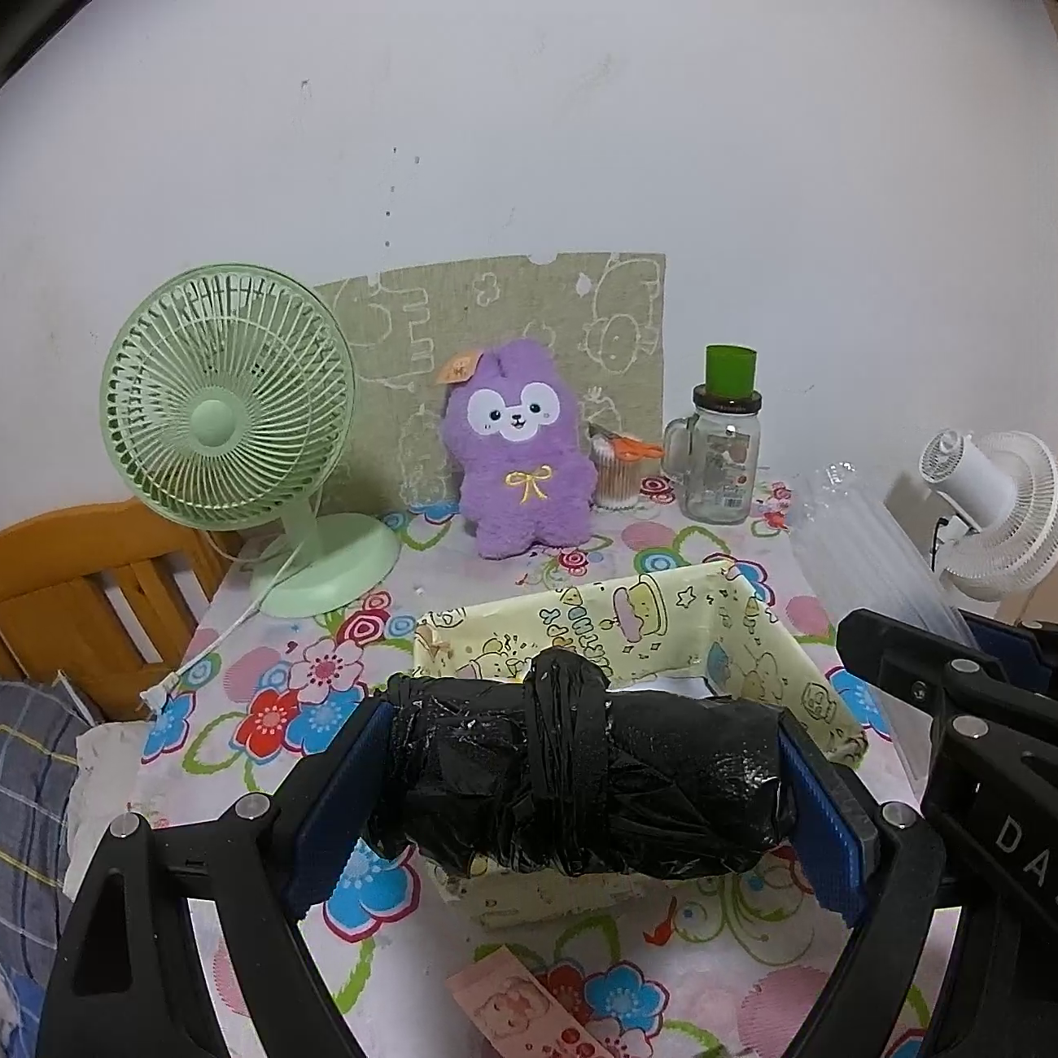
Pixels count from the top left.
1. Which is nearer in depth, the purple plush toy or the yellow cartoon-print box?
yellow cartoon-print box
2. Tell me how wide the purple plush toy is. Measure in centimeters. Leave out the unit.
11.8
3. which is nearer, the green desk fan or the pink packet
pink packet
